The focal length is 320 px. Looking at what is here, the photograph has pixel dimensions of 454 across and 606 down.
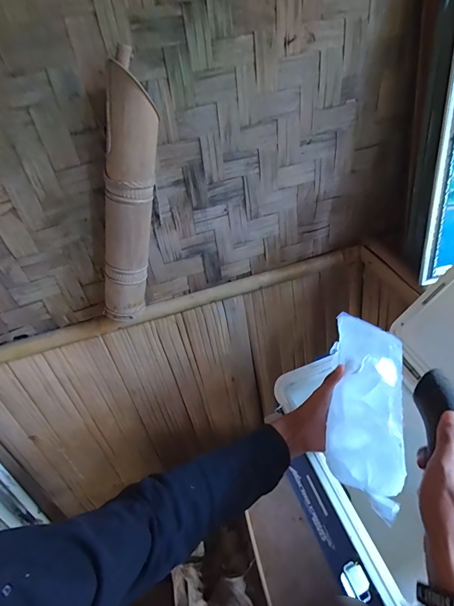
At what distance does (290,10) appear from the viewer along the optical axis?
501mm

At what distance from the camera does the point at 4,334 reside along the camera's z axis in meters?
0.676

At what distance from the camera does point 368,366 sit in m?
0.453

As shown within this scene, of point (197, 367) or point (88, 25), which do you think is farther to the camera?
point (197, 367)

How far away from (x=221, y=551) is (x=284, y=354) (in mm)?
699

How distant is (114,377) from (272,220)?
1.758 ft

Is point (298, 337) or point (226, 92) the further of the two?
point (298, 337)

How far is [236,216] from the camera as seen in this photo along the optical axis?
67.4 cm

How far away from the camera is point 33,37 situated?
1.365 feet

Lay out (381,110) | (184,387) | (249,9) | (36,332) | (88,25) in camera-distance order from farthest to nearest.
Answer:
(184,387), (36,332), (381,110), (249,9), (88,25)

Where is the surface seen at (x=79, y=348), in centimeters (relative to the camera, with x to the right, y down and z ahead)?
(-33.5, 10.3, 73.0)

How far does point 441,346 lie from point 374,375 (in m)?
0.205

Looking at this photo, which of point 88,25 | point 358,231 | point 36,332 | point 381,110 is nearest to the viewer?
point 88,25

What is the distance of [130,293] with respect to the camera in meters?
0.614

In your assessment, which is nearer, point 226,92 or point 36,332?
point 226,92

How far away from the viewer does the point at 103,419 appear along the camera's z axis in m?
0.854

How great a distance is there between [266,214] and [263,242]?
0.065 meters

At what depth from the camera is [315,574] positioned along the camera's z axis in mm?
673

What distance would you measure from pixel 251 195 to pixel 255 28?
258 millimetres

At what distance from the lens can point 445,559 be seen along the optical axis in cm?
26.1

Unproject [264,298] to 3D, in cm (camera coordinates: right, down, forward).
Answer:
(9.4, -1.0, 79.4)

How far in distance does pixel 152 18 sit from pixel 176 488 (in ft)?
2.084

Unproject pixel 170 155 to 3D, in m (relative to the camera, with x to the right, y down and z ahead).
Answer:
(-0.100, -0.264, 0.574)
